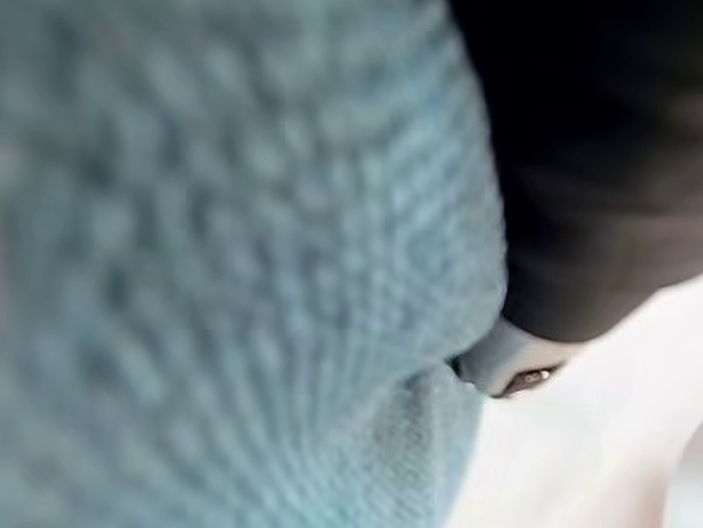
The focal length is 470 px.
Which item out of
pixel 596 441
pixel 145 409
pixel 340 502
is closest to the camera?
pixel 145 409

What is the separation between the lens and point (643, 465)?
0.762 meters

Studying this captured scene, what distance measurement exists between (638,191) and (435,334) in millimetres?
29

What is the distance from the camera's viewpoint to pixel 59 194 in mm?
52

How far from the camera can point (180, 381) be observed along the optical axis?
0.043 meters

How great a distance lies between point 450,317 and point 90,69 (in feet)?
0.155

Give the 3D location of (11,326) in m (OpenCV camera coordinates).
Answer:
(-0.034, 0.007, 0.051)

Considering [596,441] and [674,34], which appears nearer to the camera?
[674,34]

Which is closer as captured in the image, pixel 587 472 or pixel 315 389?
pixel 315 389

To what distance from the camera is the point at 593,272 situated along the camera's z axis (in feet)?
0.206

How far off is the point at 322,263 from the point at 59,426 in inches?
1.32

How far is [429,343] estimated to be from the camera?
6.1 centimetres

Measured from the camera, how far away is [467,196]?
0.055 metres

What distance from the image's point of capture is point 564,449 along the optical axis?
32.10 inches

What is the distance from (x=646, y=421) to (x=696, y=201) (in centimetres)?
91.4

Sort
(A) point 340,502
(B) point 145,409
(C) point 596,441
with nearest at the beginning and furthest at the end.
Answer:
(B) point 145,409, (A) point 340,502, (C) point 596,441

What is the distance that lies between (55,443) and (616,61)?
0.069 meters

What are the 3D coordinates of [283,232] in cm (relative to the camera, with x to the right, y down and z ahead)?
(-0.6, -0.3, 4.6)

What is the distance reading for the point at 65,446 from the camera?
5.0 cm

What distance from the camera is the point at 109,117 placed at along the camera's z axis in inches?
2.05

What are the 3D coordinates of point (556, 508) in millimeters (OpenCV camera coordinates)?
(386, 459, 810)

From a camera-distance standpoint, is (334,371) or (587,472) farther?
(587,472)
